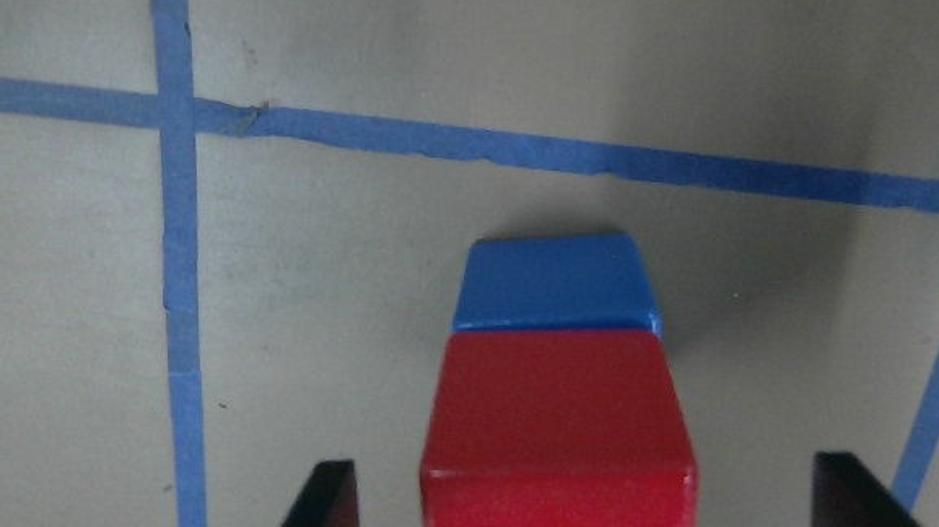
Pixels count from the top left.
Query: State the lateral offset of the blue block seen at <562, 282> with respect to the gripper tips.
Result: left by 0.002 metres
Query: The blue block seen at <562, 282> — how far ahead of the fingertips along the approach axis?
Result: about 0.038 metres
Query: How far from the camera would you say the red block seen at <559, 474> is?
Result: about 0.134 metres
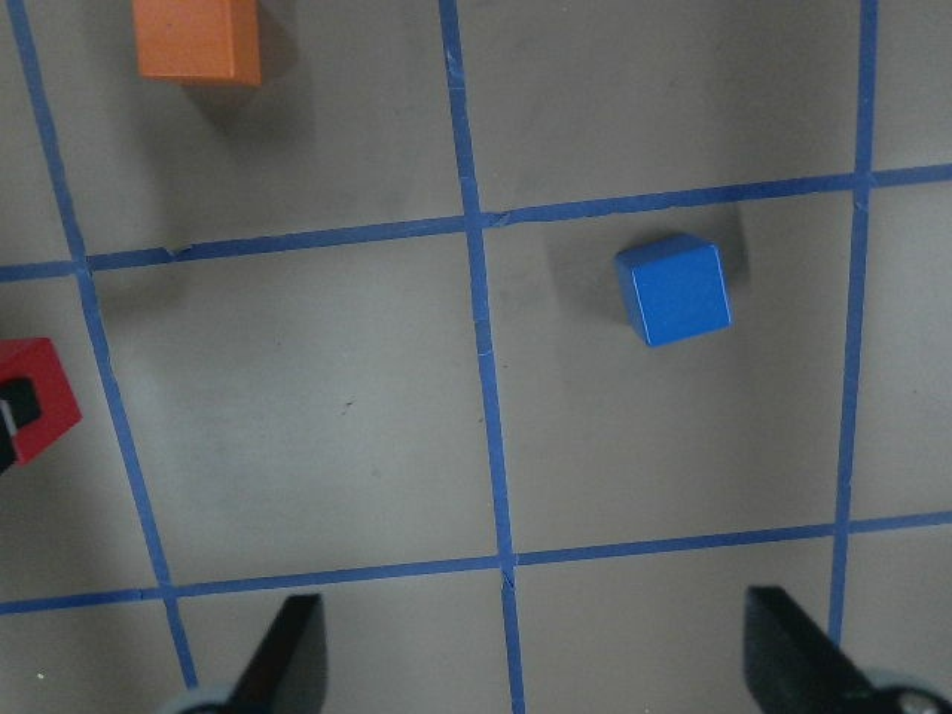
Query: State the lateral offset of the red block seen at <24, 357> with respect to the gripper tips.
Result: left by 0.238 metres
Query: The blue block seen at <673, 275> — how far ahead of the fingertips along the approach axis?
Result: about 0.232 metres
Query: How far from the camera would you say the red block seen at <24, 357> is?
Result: about 0.342 metres
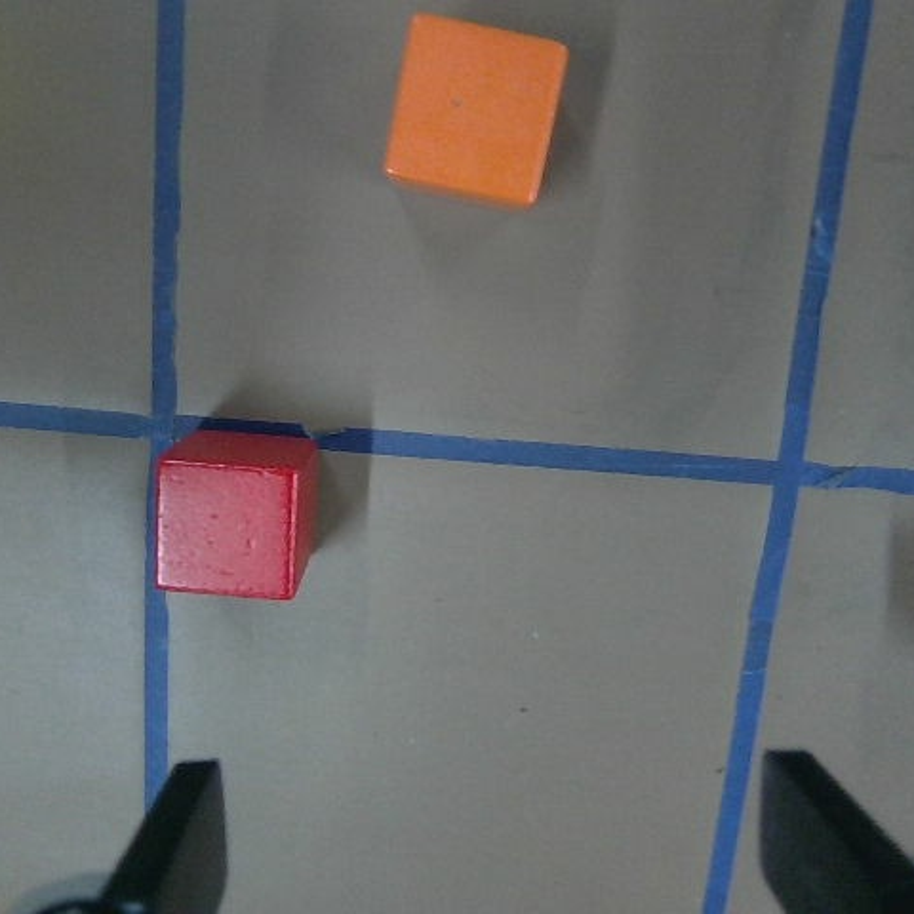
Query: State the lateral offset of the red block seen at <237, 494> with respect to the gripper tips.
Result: left by 0.074 metres
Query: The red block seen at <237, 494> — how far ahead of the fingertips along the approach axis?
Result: about 0.143 metres
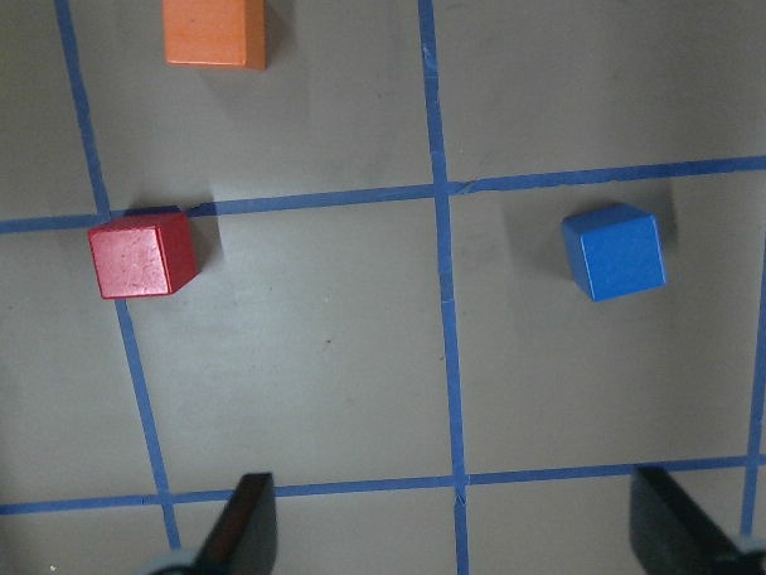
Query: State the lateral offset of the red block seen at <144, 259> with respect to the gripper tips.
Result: left by 0.183 metres
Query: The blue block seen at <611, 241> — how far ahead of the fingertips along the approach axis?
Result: about 0.222 metres
